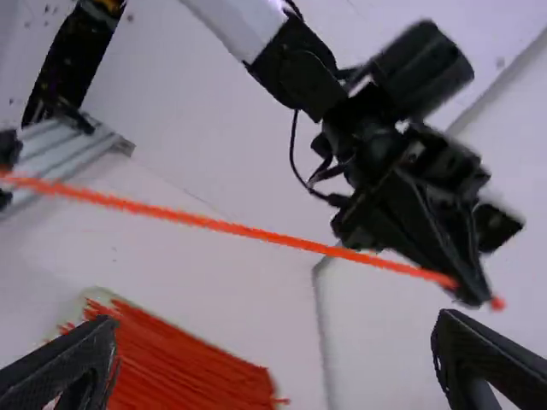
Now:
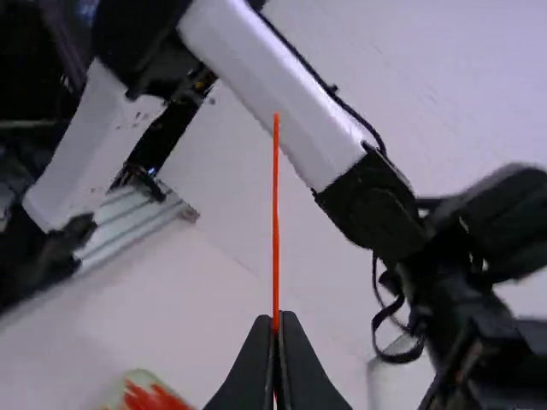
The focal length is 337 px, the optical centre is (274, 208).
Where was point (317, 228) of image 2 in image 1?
[255, 148]
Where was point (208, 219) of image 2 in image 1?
[144, 149]
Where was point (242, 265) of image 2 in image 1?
[185, 193]
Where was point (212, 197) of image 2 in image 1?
[145, 126]
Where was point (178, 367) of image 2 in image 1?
[134, 284]
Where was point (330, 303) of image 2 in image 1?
[274, 219]
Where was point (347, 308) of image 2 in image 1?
[290, 222]
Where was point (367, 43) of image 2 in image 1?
out of view
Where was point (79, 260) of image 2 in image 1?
[9, 193]
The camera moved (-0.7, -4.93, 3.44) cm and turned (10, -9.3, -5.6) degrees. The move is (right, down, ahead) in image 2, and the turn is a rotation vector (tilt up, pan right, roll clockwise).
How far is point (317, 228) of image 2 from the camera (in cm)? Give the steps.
In image 1: (255, 148)
Lens distortion: small
Without the rotation = (255, 148) rotated by (-10, 9.3, 5.6) degrees = (313, 208)
Disparity in y = 208 - 228 = -20 px
Pixels from centre = 208 - 208 = 0 px
Depth = (focal length × move down - pixels from centre × move ahead) / disparity = (337 × (-4.93) - 0 × 3.44) / (-20) = (-1661.41 - 0) / (-20) = -1661.41 / (-20) = 83.1 cm
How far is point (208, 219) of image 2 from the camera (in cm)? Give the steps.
In image 1: (144, 149)
Lens distortion: small
Without the rotation = (144, 149) rotated by (-10, 9.3, 5.6) degrees = (208, 201)
Disparity in y = 201 - 219 = -18 px
Pixels from centre = 201 - 208 = -7 px
Depth = (focal length × move down - pixels from centre × move ahead) / disparity = (337 × (-4.93) - (-7) × 3.44) / (-18) = (-1661.41 - (-24.08)) / (-18) = -1637.33 / (-18) = 91.0 cm
